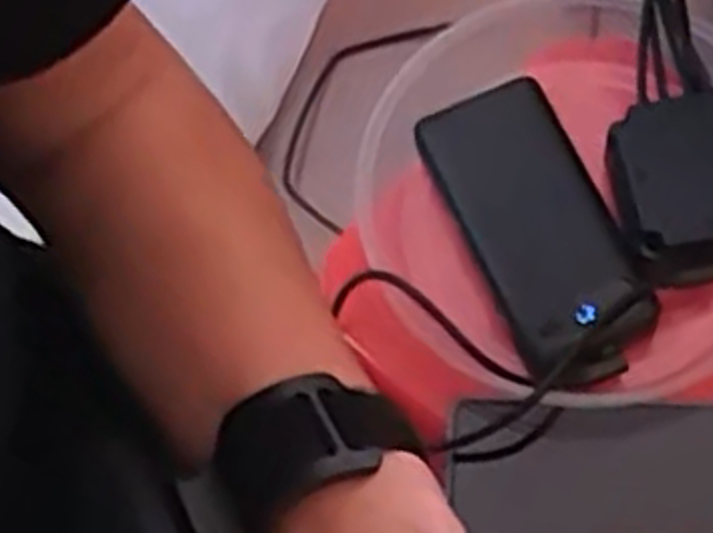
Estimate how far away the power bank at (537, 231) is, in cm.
63.6
